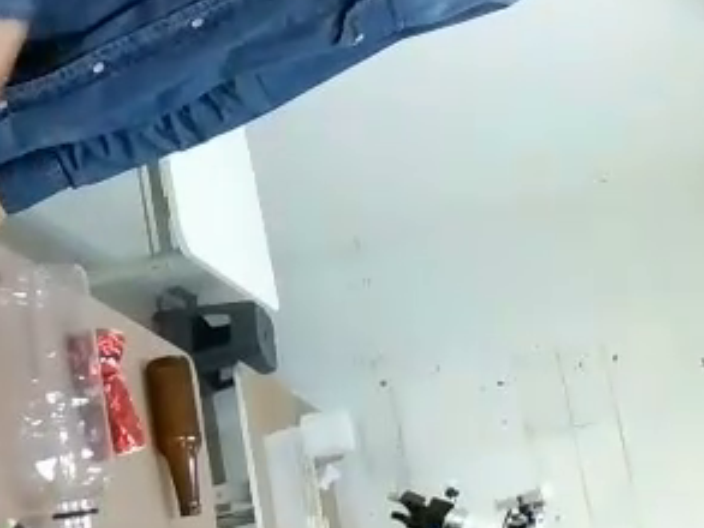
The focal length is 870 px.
> Need to know the nearer one: the point at x=352, y=385 or the point at x=467, y=90.
The point at x=467, y=90
> Not the pixel distance, the real one: how far is the point at x=433, y=428 from the point at x=419, y=198?
Around 0.91 meters
> What's the distance from my viewpoint to the point at x=433, y=428?
Around 3.37 meters
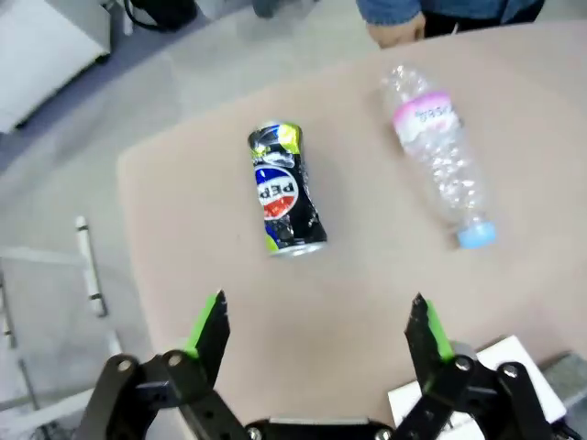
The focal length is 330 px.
> Need to know the nearer one: the point at x=476, y=360 or the point at x=282, y=176.
The point at x=476, y=360
> Not the pixel distance, the real one: how far is the point at x=476, y=360 from the point at x=282, y=176?
Around 0.20 meters
> What's the distance from my viewpoint to the point at x=559, y=225?
Around 0.26 meters
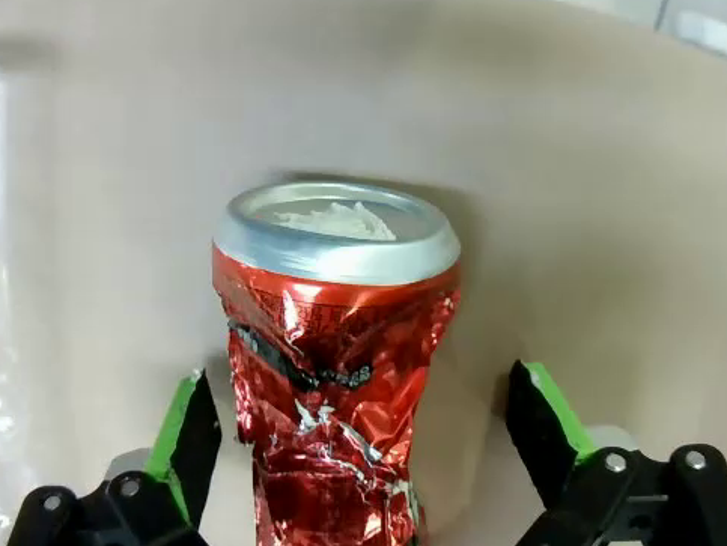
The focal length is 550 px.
> Need to know the nearer one: the point at x=306, y=321 or the point at x=590, y=59.
The point at x=306, y=321
> Not the pixel distance, the real one: how far is the point at x=103, y=405 from the point at x=306, y=321?
Around 0.11 meters
> What's the distance from my viewpoint to the point at x=696, y=370?
Around 0.14 meters
